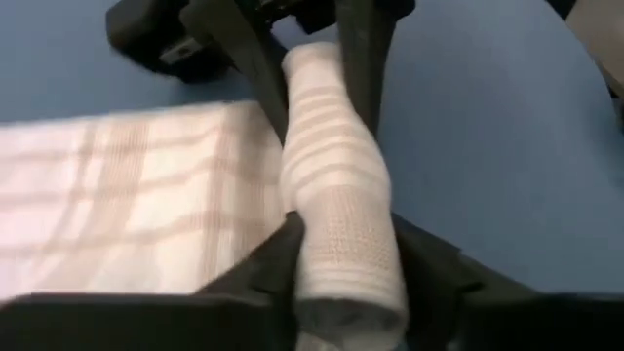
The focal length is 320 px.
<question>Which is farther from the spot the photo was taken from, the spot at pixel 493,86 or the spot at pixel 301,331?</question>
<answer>The spot at pixel 493,86.</answer>
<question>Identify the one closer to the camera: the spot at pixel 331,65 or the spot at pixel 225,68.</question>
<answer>The spot at pixel 331,65.</answer>
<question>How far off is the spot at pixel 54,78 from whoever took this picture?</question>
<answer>21.8 cm.</answer>
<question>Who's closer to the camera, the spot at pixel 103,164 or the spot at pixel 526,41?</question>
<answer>The spot at pixel 103,164.</answer>
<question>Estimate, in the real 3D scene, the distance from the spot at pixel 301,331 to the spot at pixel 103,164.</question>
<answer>14.1 cm.</answer>
